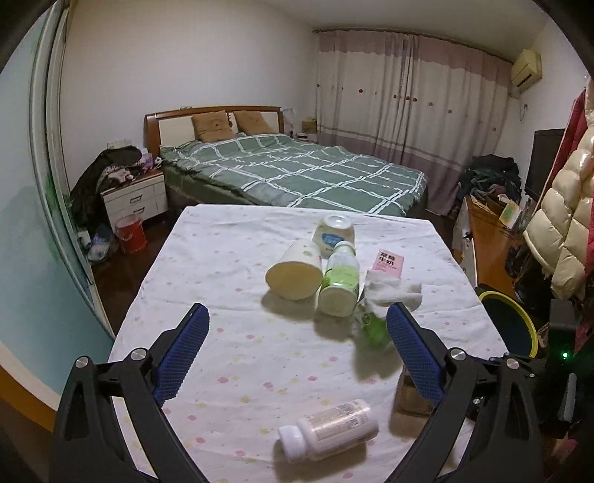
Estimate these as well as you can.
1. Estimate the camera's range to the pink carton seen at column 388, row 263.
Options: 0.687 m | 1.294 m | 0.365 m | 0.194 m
0.365 m
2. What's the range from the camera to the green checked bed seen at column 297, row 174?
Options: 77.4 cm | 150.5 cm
150.5 cm
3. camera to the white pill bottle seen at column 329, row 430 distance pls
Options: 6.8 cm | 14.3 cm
14.3 cm
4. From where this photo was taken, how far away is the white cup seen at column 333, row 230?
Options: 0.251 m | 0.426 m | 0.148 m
0.426 m
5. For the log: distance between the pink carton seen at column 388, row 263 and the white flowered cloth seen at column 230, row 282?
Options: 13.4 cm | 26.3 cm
26.3 cm
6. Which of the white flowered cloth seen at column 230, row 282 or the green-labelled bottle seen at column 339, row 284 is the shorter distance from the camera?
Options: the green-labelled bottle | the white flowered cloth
the green-labelled bottle
